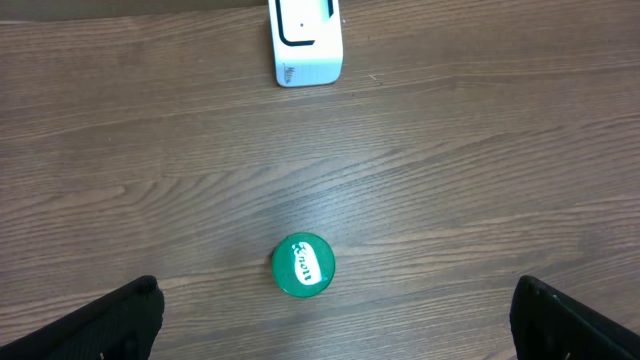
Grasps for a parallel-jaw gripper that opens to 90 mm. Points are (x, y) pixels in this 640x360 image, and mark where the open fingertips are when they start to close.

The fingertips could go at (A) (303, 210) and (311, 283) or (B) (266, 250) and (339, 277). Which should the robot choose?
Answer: B

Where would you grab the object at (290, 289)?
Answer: [[287, 302], [317, 228]]

